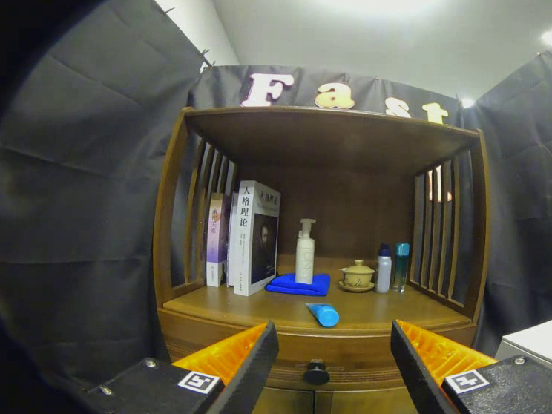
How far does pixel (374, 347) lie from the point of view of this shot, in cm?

28.0 cm

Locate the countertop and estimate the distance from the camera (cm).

(371, 311), 38.0 cm

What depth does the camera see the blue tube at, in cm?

32.2 cm

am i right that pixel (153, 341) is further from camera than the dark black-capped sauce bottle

No dark black-capped sauce bottle in view, so I can't say.

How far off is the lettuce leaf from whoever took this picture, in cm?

I don't see any lettuce leaf in this image.

